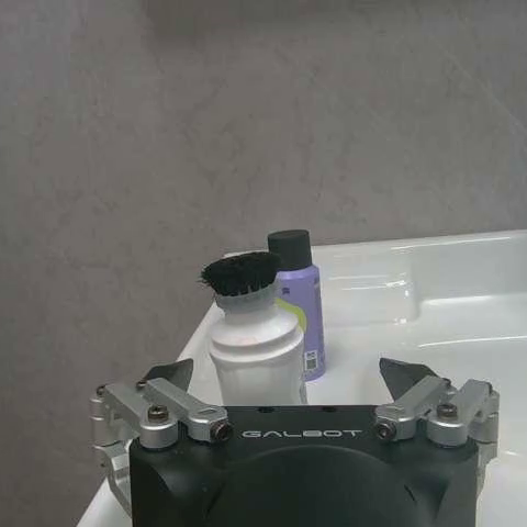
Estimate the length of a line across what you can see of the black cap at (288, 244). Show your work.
Actual size: about 3.0 cm
Edge pixels: (287, 231), (292, 270)
Size in the image = sqrt((292 - 287)^2 + (270 - 231)^2) = 39 px
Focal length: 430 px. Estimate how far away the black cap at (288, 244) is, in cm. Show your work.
Depth = focal length * actual size / size in the image = 430 * 3.0 / 39 = 33.1 cm
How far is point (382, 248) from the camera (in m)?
0.486
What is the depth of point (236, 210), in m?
0.509
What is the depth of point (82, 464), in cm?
64.8
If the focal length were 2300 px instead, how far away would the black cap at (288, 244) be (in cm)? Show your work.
Depth = focal length * actual size / size in the image = 2300 * 3.0 / 39 = 176.9 cm
